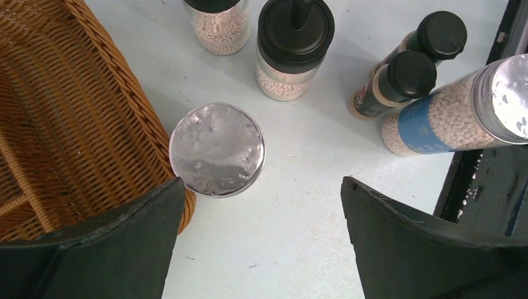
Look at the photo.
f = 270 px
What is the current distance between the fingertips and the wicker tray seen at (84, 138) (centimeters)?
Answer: 25.1 centimeters.
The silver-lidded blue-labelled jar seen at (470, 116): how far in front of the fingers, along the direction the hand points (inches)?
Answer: That'd be 2.2 inches.
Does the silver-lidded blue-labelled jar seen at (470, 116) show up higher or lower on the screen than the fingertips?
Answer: The silver-lidded blue-labelled jar seen at (470, 116) is higher in the camera image.
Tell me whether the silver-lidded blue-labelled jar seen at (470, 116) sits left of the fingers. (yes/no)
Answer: No
